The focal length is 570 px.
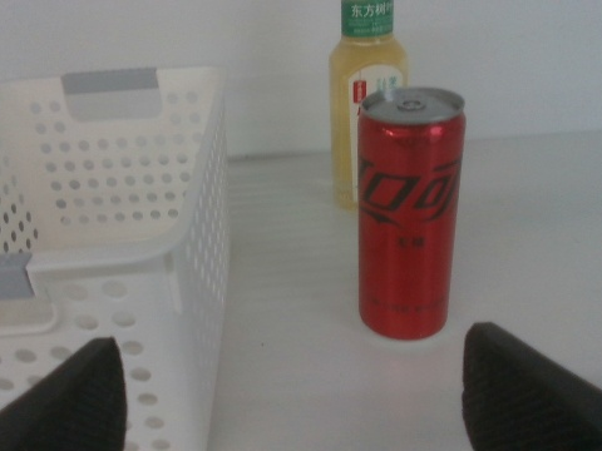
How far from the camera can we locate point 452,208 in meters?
0.32

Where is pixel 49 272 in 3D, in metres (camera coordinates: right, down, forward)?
(-0.092, 0.017, 0.204)

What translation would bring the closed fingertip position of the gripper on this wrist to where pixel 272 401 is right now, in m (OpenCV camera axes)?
(-0.015, 0.068, 0.200)

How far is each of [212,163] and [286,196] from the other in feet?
0.79

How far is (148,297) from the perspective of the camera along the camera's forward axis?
217 mm

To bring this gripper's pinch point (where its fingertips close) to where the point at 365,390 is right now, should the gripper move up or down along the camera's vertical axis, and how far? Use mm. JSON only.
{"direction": "down", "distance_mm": 62}

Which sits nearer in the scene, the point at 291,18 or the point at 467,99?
the point at 291,18

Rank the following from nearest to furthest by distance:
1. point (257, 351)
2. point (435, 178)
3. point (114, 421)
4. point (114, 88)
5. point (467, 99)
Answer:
point (114, 421) < point (435, 178) < point (257, 351) < point (114, 88) < point (467, 99)

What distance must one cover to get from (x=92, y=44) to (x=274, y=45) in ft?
0.61

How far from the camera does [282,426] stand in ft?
0.99

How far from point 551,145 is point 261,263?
35.6cm

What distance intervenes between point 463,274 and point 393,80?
16.5 centimetres

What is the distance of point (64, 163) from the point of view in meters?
0.46

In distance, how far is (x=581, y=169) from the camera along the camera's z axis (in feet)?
1.82

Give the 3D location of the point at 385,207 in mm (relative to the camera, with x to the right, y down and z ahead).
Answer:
(46, -10, 314)

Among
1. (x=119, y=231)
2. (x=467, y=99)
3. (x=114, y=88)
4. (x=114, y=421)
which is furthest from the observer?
(x=467, y=99)

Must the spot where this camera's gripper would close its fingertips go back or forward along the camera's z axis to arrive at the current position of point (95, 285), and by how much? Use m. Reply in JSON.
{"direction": "forward", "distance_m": 0.090}

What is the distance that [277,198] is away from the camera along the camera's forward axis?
1.803ft

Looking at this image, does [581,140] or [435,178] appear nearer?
[435,178]

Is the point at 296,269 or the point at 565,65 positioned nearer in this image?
the point at 296,269

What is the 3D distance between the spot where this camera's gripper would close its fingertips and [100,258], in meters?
0.11

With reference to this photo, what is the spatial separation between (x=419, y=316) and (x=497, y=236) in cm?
14.8

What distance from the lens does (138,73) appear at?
42.7 cm

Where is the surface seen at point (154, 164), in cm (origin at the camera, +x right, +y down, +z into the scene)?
(-11.9, -5.0, 45.9)

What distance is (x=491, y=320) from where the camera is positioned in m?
0.37

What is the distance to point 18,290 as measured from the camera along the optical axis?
0.682 ft

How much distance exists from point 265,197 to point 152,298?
1.119ft
